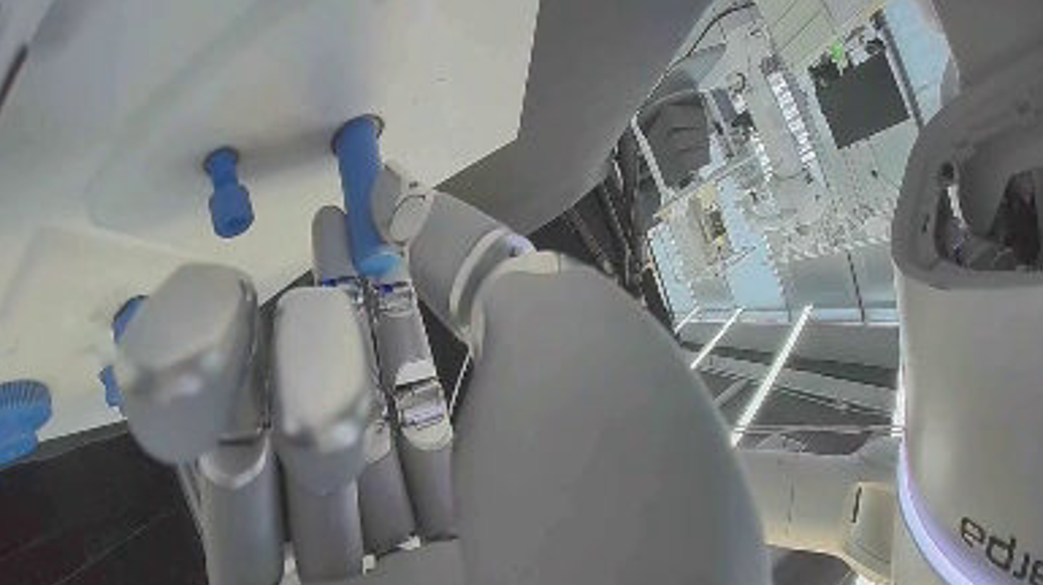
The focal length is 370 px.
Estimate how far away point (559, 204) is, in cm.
56.3
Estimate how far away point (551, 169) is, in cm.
36.2
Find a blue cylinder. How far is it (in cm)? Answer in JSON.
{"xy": [353, 144], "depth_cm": 12.0}
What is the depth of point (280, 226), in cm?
15.7
